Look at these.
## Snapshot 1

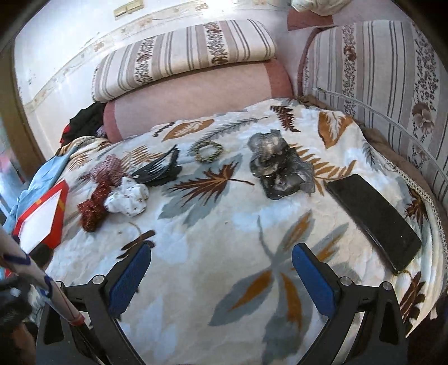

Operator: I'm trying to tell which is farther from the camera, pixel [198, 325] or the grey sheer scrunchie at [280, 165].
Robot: The grey sheer scrunchie at [280, 165]
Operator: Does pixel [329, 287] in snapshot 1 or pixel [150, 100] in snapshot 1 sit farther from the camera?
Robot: Pixel [150, 100] in snapshot 1
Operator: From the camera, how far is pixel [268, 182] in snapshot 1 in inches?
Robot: 8.8 in
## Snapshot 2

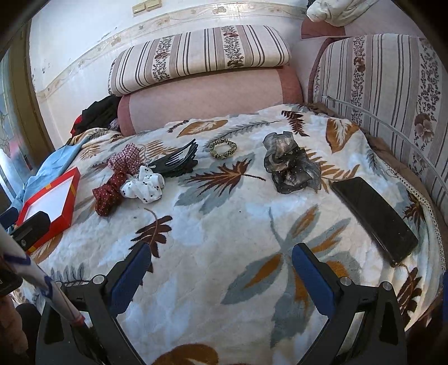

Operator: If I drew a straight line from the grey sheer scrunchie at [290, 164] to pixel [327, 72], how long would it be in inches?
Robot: 20.2 in
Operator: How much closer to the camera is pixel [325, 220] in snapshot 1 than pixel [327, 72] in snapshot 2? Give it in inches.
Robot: 9.3 in
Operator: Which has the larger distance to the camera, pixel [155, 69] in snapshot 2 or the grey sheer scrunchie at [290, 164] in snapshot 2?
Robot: Pixel [155, 69] in snapshot 2
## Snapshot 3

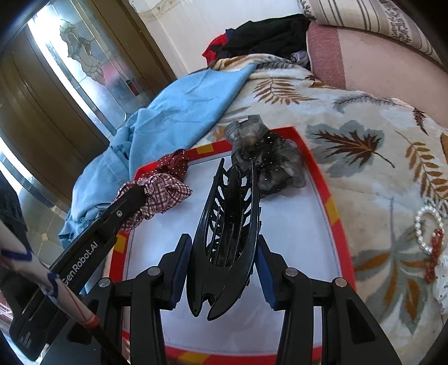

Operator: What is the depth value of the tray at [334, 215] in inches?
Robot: 5.2 in
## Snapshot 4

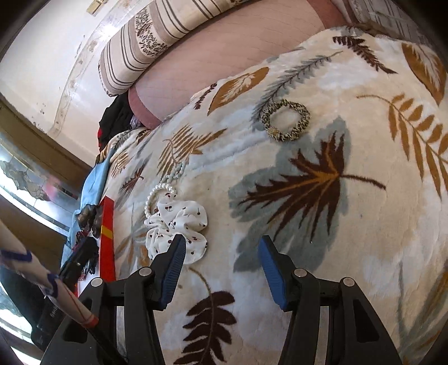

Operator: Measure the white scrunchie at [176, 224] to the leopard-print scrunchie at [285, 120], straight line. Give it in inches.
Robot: 6.6 in
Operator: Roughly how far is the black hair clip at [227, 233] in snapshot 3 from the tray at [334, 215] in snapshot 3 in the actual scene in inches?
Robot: 4.1 in
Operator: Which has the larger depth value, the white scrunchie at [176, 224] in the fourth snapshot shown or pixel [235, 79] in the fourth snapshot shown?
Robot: Pixel [235, 79] in the fourth snapshot shown
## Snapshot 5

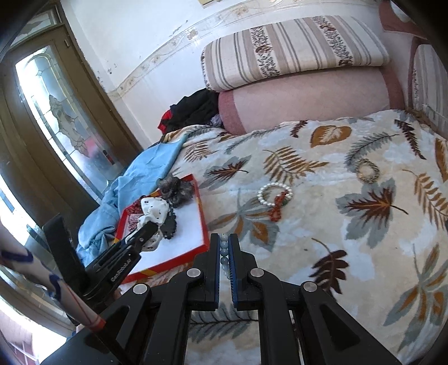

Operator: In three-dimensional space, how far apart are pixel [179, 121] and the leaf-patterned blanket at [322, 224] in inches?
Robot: 33.3 in
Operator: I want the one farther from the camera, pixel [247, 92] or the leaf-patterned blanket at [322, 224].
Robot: Pixel [247, 92]
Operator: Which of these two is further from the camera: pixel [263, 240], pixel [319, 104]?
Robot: Pixel [319, 104]
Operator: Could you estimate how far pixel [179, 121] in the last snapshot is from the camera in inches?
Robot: 33.6 in
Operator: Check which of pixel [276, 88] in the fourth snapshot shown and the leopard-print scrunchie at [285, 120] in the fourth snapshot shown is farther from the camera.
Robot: Pixel [276, 88] in the fourth snapshot shown
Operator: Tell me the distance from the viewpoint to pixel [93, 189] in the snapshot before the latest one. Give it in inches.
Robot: 24.1 in
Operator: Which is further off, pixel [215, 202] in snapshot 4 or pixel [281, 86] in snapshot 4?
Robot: Pixel [281, 86] in snapshot 4
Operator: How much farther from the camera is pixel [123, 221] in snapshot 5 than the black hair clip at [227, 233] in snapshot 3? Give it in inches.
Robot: 14.1 in
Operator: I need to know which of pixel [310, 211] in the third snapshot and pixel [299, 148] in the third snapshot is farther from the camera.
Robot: Pixel [299, 148] in the third snapshot
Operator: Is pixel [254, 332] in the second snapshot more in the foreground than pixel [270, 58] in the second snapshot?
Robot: Yes
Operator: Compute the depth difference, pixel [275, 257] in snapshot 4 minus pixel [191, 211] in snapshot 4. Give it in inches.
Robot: -3.3 in
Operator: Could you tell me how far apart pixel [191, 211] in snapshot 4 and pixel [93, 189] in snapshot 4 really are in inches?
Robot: 27.4 in
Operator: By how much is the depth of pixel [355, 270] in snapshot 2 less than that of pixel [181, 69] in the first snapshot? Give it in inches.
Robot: 13.3 in
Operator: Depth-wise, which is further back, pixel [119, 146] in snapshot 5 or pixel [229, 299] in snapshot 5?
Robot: Pixel [119, 146] in snapshot 5
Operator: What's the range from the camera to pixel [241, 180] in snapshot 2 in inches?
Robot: 10.7 in
